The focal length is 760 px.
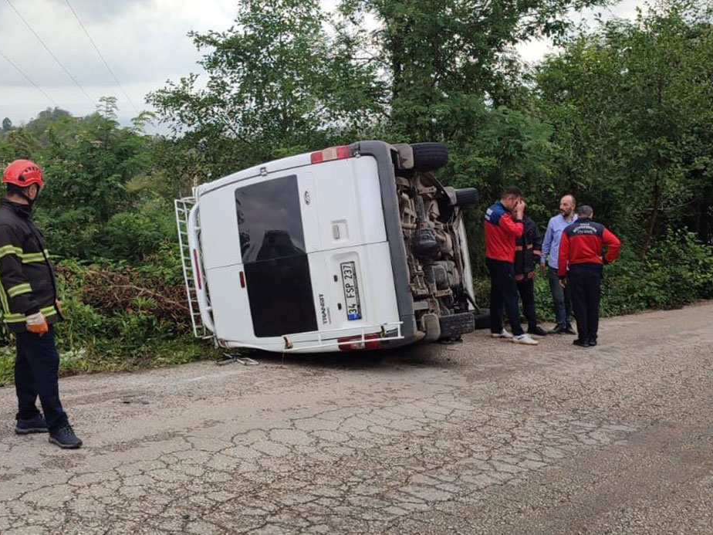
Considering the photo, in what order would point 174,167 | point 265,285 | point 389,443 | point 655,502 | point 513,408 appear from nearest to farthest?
point 655,502, point 389,443, point 513,408, point 265,285, point 174,167

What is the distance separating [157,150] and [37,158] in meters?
2.28

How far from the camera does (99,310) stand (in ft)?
29.7

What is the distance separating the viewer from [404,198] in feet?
26.8

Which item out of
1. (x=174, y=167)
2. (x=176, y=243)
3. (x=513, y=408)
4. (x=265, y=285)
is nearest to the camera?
(x=513, y=408)

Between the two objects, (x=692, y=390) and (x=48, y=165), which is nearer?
(x=692, y=390)

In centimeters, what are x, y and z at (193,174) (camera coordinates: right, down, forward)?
(-309, -177, 1445)

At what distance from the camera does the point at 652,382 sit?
736 cm

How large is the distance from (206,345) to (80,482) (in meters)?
4.53

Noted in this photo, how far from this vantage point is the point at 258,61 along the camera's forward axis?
13.8 metres

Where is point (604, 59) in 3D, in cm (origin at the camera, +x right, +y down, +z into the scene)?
(559, -469, 1719)

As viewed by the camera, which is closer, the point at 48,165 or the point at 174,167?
the point at 48,165

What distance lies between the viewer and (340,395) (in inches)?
263

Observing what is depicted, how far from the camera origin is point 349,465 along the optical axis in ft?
15.9

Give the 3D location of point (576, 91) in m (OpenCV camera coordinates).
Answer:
(5.17, -4.15, 17.98)

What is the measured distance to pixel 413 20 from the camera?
12.1 metres

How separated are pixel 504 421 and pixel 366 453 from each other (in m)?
1.38

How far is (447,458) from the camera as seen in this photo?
502 centimetres

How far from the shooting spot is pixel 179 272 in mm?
9922

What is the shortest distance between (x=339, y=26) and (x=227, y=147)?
3021mm

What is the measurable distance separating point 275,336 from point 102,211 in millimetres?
5435

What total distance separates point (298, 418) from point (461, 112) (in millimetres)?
7261
